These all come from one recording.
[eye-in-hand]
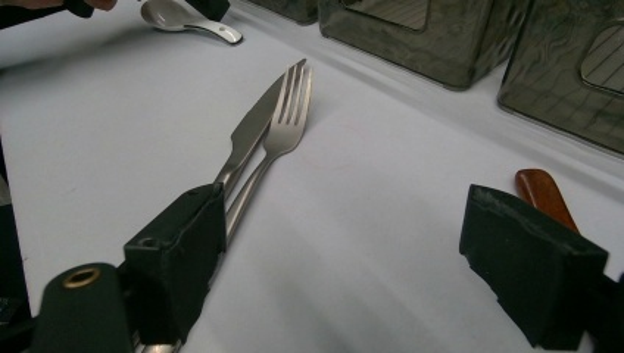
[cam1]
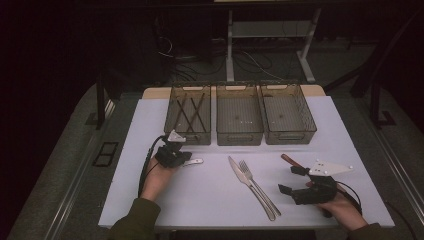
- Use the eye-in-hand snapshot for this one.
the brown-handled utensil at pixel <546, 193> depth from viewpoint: 14 cm.
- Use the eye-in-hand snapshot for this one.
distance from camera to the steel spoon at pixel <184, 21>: 34 cm.
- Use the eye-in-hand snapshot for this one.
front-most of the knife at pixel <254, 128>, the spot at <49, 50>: The knife at pixel <254, 128>.
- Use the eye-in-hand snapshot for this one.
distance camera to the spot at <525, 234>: 7 cm.
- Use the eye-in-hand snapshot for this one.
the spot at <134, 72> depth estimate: 29 cm.
